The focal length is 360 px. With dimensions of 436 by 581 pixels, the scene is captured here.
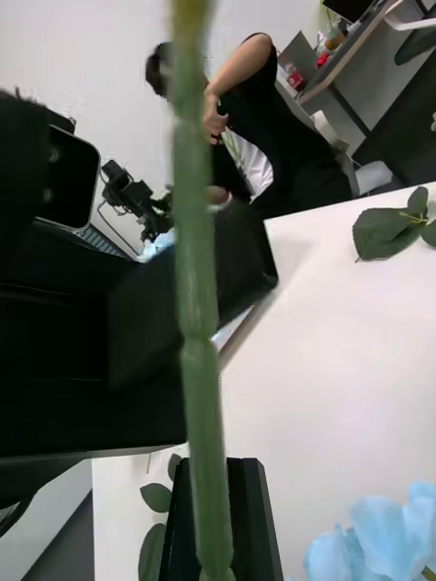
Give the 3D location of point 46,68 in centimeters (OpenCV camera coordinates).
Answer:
(-88.3, -118.4, 187.0)

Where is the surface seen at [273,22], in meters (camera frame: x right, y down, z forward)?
(0.367, -1.641, 2.146)

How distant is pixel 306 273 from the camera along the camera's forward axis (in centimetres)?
59.5

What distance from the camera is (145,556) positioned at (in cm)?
42.8

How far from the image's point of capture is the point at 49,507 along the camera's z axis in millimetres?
2447

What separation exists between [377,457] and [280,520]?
112 mm

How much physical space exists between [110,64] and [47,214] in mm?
2238

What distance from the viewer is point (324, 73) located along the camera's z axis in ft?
5.93

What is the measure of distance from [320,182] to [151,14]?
149.1 centimetres

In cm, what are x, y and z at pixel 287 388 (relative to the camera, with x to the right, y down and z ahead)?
(9.3, 12.1, 44.6)

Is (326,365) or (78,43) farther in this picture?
(78,43)

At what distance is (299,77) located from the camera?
1.98 m

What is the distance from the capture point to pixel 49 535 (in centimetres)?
246.9

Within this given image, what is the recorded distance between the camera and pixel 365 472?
0.30m

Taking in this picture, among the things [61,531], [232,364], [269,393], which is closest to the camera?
[269,393]

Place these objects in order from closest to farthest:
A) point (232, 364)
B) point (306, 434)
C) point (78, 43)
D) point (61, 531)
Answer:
point (306, 434) < point (232, 364) < point (78, 43) < point (61, 531)

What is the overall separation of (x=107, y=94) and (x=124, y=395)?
2259 millimetres

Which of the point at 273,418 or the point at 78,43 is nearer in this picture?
the point at 273,418

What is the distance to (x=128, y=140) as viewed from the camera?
6.827ft

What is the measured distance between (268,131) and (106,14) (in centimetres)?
130.7

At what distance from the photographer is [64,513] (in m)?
2.49

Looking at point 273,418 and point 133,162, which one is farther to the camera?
point 133,162

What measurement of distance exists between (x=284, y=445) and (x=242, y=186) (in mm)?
1324
